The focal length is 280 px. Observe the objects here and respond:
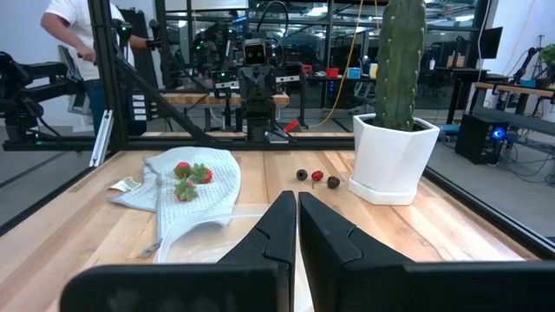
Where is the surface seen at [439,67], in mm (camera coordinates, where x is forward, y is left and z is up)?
(3753, -2193, 1166)

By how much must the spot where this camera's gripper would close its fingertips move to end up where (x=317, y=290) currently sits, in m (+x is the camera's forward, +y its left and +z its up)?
(-0.028, -0.002, -0.021)

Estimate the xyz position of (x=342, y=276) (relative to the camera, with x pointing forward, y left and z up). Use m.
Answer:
(0.062, -0.015, -0.027)

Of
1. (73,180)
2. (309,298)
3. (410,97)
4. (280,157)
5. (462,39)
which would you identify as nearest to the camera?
(309,298)

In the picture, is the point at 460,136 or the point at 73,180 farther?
the point at 460,136

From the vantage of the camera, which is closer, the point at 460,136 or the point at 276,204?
the point at 276,204

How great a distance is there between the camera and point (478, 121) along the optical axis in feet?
9.523

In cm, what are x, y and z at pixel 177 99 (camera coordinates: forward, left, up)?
(171.8, 60.2, 33.5)

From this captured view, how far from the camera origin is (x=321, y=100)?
13.280ft

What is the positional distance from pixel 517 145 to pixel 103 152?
4085mm

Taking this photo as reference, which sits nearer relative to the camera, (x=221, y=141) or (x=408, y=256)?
(x=408, y=256)

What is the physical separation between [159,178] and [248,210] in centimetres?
19.7

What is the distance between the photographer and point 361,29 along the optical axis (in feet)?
13.367

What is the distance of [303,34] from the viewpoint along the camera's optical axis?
3965 millimetres

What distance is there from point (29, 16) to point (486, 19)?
5.484 metres

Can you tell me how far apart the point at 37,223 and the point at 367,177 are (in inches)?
20.07

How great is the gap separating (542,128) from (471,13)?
220.3 cm

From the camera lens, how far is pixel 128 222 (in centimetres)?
41.3

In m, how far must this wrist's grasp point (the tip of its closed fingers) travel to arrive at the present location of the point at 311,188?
0.424

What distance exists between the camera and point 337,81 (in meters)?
3.860

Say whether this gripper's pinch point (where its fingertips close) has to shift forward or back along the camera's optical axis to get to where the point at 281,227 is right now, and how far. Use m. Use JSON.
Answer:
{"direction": "back", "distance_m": 0.035}

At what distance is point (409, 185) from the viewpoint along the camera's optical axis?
46.3 cm

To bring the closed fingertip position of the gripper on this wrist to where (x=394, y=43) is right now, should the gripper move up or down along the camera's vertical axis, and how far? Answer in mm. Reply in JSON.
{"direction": "up", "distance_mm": 182}

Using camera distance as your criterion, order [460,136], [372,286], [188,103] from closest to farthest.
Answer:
[372,286] < [188,103] < [460,136]

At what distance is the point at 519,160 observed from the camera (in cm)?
295.3

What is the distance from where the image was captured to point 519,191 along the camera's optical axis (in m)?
2.320

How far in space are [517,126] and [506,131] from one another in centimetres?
9.5
